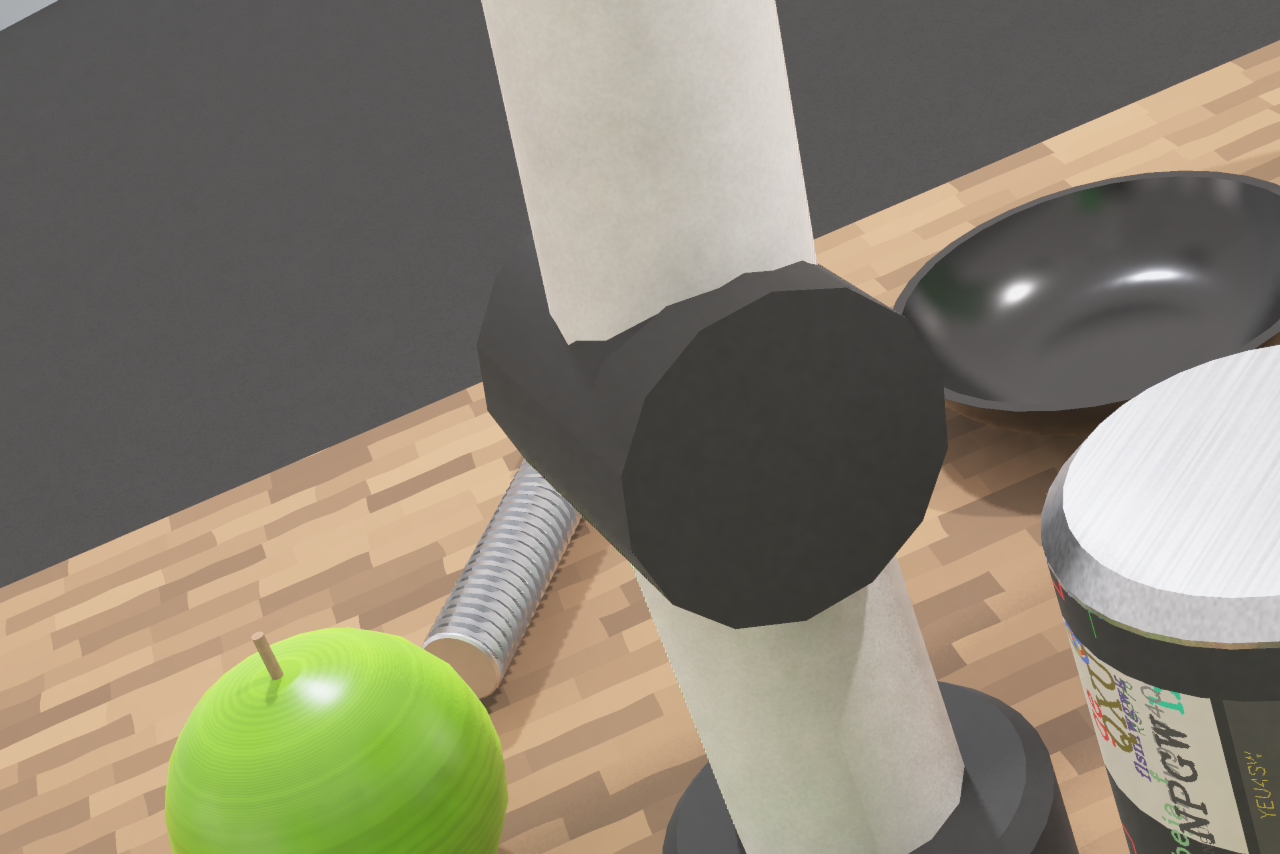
camera-to-bowl at pixel column 1099, row 296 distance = 2.0ft.
the surface at column 144, row 349 depth (from camera) = 8.5ft.
the surface at column 106, row 309 z-depth = 8.9ft.
the surface at column 265, row 235 observed depth = 9.0ft.
farther of the surface at column 400, row 771 and the surface at column 450, row 262 = The surface at column 450, row 262.
the surface at column 987, row 281 z-depth = 2.0ft.
the surface at column 886, row 110 range from camera = 8.2ft.
